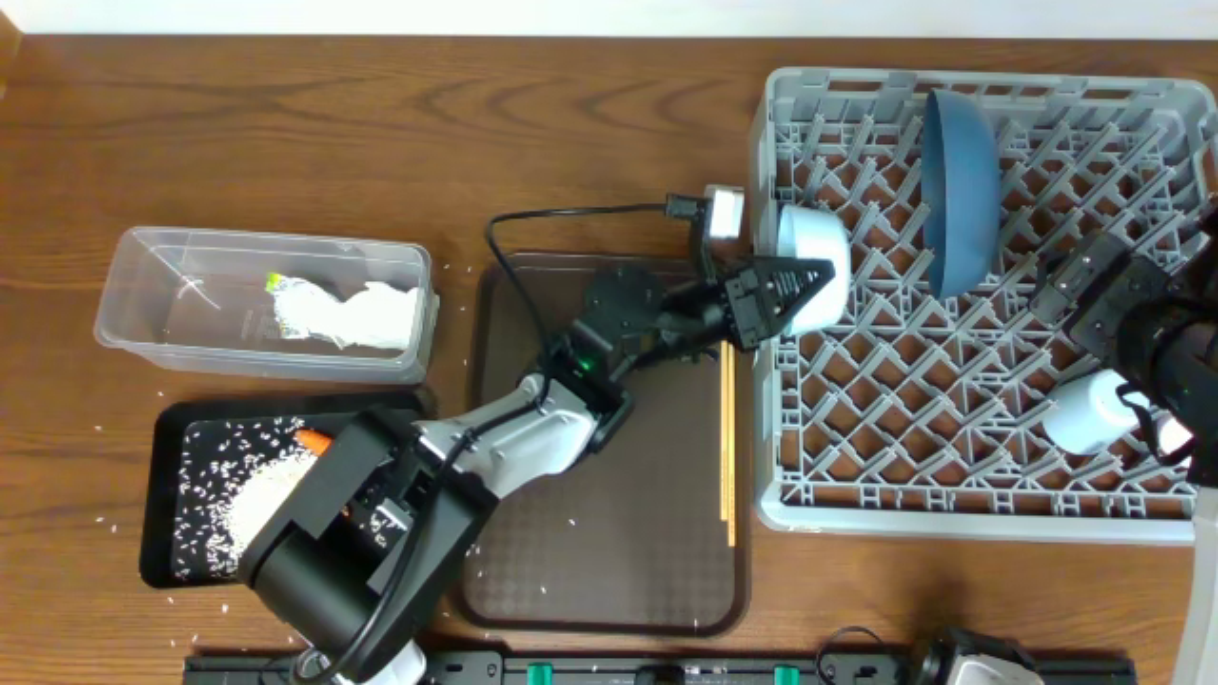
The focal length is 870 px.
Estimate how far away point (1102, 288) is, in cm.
54.7
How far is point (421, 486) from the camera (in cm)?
49.5
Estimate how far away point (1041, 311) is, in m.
0.583
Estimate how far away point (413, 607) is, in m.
0.468
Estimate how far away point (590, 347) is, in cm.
60.4
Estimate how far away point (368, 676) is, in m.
0.477
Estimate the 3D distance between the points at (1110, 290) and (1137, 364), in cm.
5.2
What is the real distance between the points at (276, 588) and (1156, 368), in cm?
50.6
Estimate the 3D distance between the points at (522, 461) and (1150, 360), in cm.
38.1
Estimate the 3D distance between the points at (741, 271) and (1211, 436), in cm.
32.5
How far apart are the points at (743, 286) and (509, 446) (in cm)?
22.3
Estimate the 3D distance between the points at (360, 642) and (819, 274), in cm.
44.5
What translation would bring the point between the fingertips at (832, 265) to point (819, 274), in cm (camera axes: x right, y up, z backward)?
-1.2, -0.8, 0.4
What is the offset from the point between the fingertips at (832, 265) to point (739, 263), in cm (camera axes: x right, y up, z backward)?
-8.1, -0.2, 3.4
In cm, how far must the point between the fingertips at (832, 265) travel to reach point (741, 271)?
9.9
